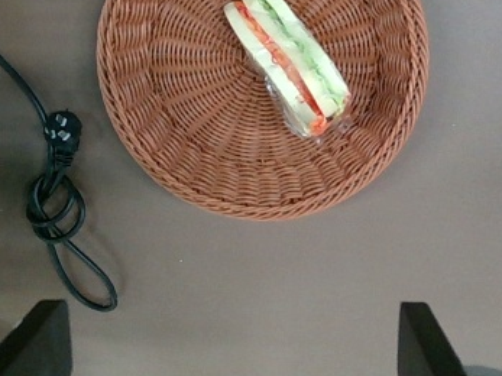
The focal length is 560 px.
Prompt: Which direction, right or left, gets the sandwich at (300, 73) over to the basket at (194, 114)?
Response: left

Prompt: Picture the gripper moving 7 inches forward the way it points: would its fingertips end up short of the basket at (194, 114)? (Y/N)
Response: Y

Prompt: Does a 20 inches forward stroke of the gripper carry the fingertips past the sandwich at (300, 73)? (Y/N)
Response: Y

